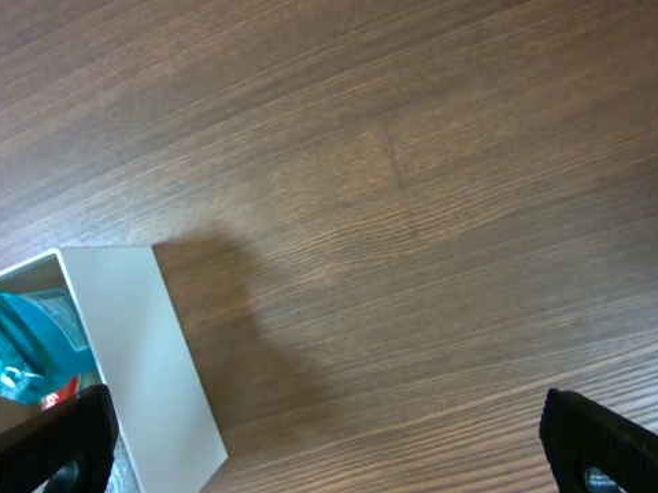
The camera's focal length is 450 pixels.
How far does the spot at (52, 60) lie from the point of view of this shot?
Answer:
approximately 15.1 inches
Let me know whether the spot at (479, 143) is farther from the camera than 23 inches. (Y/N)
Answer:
N
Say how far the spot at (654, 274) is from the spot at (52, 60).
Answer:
approximately 19.9 inches
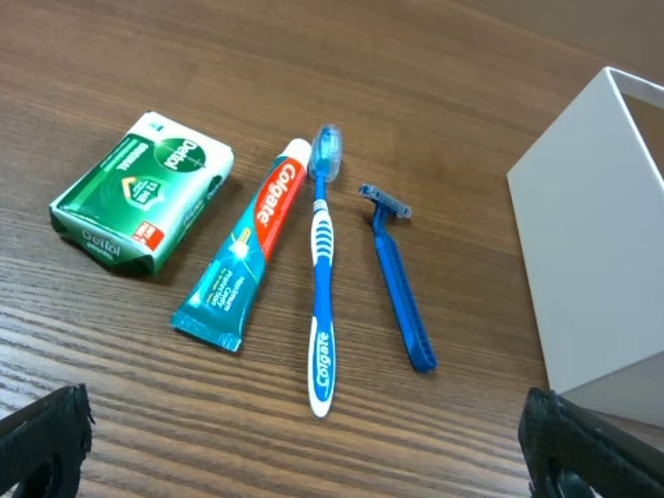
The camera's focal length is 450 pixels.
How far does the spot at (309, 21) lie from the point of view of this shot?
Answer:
approximately 16.4 inches
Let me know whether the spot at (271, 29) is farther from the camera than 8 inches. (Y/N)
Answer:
Y
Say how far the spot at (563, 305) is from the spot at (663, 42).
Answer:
approximately 19.9 inches
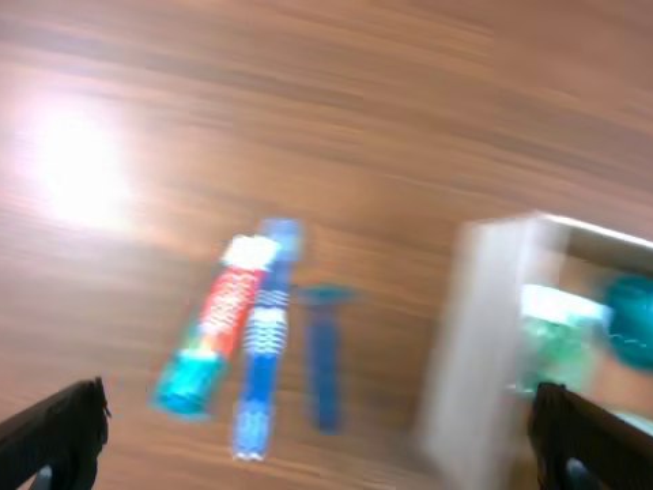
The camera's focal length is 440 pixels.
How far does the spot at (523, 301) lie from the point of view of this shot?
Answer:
approximately 10.8 inches
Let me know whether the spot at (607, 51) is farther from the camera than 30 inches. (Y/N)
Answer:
N
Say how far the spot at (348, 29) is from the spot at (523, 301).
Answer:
approximately 9.9 inches
